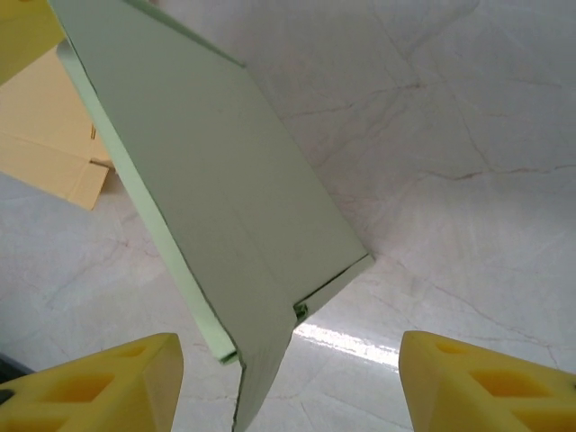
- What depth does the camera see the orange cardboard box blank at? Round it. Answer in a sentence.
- The orange cardboard box blank sits 12 inches from the camera.
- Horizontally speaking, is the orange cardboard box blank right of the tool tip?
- no
